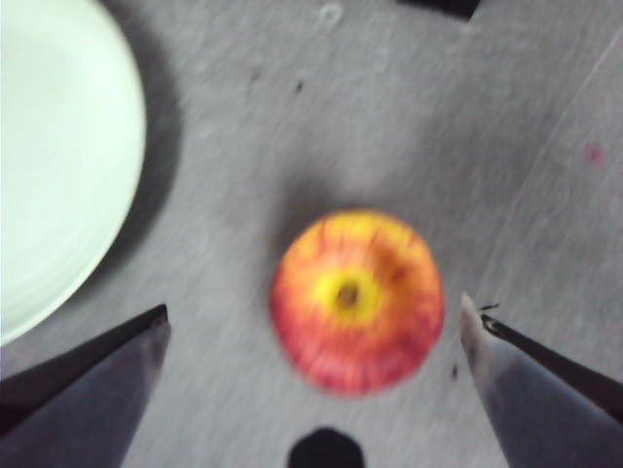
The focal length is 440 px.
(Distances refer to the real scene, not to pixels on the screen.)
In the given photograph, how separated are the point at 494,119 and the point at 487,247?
0.07 meters

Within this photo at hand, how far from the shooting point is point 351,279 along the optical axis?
16.3 cm

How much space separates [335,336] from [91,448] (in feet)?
0.28

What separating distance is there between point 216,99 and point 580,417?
21.2cm

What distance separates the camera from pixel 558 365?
97 mm

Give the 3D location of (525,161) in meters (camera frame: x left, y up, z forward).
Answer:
(-0.108, 0.037, 0.232)

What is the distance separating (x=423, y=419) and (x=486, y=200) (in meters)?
0.12

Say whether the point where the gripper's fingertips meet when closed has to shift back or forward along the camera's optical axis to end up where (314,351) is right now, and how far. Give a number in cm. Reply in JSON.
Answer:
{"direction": "forward", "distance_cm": 2.5}

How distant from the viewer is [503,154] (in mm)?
233

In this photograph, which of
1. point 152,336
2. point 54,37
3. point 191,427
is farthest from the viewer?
point 54,37

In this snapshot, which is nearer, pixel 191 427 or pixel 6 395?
pixel 6 395

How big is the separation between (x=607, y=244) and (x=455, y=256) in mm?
79

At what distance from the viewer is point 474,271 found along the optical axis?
0.22 meters

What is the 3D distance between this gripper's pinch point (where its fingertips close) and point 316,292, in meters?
0.03

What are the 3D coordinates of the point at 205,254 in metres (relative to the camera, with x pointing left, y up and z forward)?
(0.058, -0.011, 0.224)

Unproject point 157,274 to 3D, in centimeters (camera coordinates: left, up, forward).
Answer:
(8.2, -2.1, 22.2)

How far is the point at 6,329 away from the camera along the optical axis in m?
0.20

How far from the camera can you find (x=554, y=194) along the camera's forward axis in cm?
23.0

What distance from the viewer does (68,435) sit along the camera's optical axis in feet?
0.28

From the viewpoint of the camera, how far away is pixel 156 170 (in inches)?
9.05

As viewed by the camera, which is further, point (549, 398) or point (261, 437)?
point (261, 437)

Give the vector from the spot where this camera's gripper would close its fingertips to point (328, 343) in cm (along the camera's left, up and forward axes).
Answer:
(-0.3, -1.4, 2.5)

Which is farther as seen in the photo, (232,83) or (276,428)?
(232,83)

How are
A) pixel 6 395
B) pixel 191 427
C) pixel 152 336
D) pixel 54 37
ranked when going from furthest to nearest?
pixel 54 37, pixel 191 427, pixel 152 336, pixel 6 395

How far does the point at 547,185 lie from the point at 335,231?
13.3 cm

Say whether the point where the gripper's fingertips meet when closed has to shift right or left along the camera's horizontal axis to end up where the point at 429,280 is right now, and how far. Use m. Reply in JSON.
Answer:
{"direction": "right", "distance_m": 0.041}

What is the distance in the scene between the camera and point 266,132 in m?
0.23
